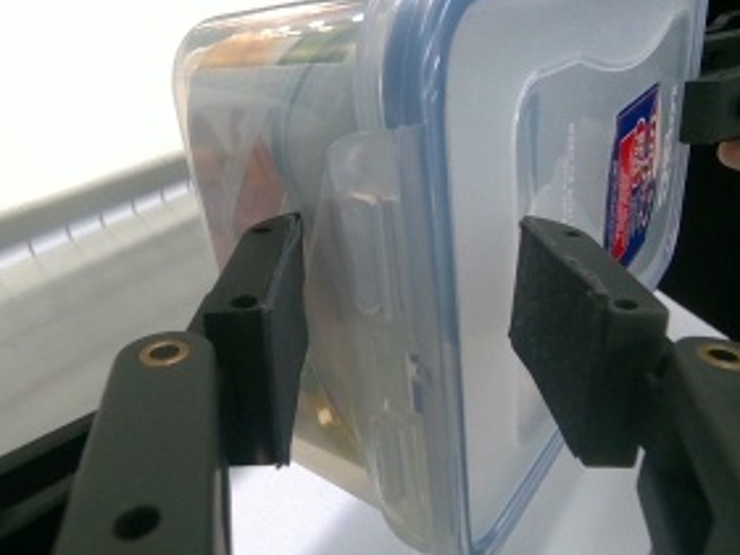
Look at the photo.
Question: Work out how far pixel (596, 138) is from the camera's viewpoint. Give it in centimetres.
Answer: 18.2

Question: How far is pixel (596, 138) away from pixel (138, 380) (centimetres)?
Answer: 16.2

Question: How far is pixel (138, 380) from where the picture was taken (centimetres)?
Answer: 6.9

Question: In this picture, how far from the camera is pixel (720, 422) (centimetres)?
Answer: 6.2

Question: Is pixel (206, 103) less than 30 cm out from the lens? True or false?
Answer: True

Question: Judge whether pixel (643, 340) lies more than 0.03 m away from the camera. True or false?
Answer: True

